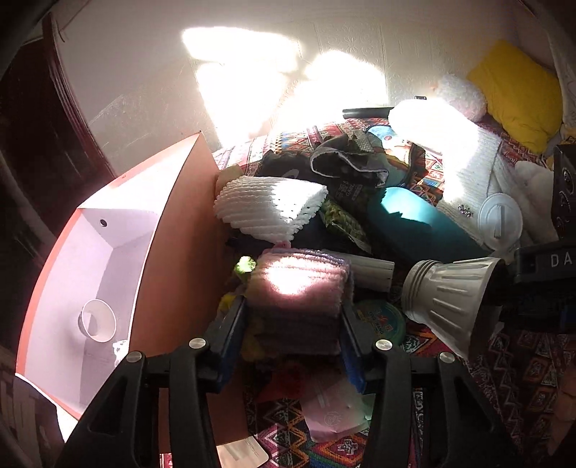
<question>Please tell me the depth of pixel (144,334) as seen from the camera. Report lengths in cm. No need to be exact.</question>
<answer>9 centimetres</answer>
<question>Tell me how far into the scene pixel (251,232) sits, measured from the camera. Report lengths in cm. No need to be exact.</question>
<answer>20 centimetres</answer>
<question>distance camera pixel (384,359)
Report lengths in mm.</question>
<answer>66 millimetres</answer>
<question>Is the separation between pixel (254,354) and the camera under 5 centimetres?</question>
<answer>no</answer>
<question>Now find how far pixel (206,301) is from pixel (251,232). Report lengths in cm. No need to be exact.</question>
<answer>7 centimetres</answer>
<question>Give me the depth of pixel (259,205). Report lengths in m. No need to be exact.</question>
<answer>0.20 metres</answer>
